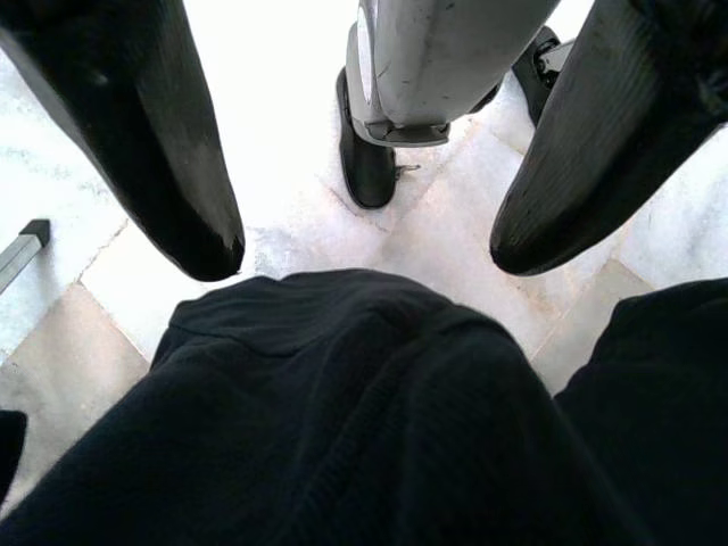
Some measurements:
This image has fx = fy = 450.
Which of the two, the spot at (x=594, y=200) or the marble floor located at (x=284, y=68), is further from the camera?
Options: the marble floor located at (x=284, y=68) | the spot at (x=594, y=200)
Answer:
the marble floor located at (x=284, y=68)
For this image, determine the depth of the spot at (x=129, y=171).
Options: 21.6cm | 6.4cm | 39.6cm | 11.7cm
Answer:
6.4cm
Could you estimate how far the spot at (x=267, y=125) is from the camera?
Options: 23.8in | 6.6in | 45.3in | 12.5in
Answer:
23.8in
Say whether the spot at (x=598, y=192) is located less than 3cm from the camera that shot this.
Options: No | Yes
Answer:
No
